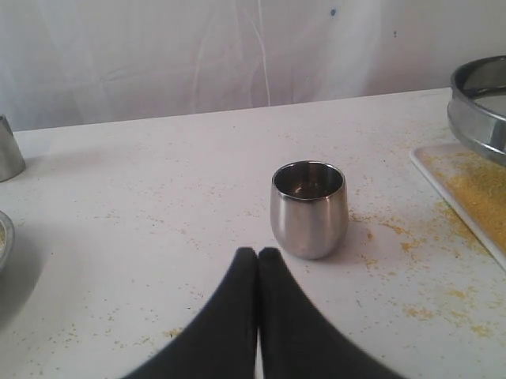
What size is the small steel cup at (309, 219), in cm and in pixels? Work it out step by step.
Physical size ≈ 9.3 cm
Endpoints: (309, 161), (309, 258)
Apparent size = 258 - 161 = 97 px
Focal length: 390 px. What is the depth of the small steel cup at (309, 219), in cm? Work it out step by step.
Depth = focal length * physical size / apparent size = 390 * 9.3 / 97 = 37.4 cm
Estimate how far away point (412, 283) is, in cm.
33.7
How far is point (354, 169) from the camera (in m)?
0.507
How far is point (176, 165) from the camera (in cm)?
55.5
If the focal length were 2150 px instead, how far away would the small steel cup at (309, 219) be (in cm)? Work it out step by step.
Depth = focal length * physical size / apparent size = 2150 * 9.3 / 97 = 206.1 cm
